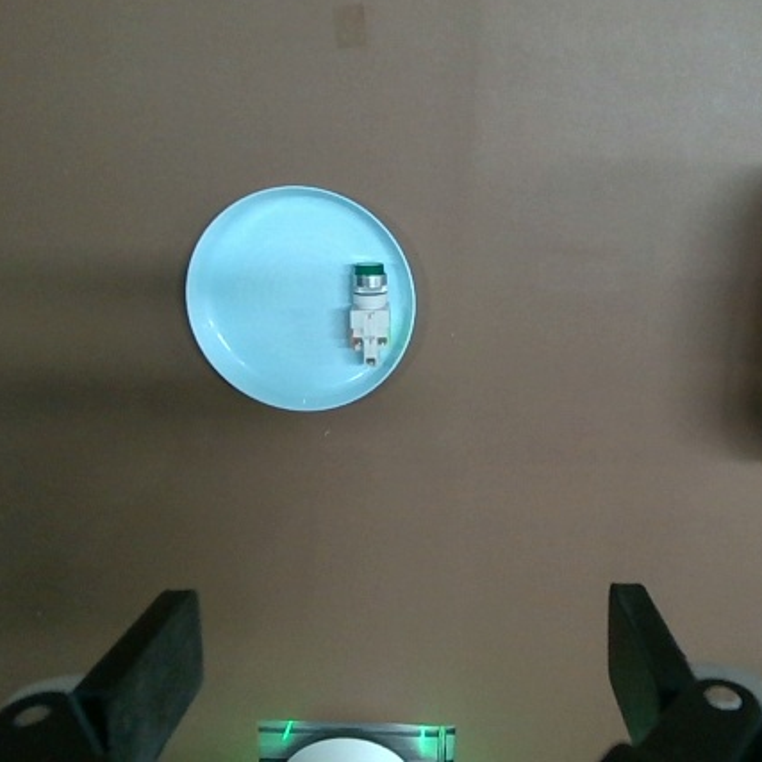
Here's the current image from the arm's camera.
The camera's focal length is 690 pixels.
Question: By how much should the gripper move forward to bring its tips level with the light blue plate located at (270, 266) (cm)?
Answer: The light blue plate located at (270, 266) is 41.0 cm ahead.

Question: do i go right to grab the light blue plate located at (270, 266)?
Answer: No.

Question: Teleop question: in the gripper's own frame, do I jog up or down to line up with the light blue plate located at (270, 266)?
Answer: For pointing at the light blue plate located at (270, 266), the required vertical shift in the gripper frame is up.

